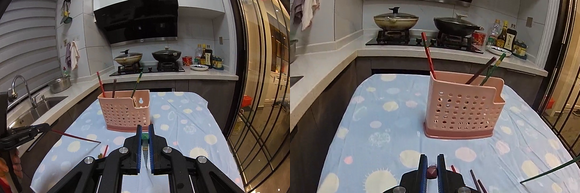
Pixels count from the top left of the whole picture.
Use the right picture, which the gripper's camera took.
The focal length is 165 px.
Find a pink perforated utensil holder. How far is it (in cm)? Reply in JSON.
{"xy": [463, 113], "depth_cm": 36.3}
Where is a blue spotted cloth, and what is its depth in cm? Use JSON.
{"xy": [388, 129], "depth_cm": 39.2}
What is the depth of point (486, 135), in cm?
41.8
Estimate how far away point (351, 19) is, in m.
0.931
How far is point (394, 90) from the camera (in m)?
0.555
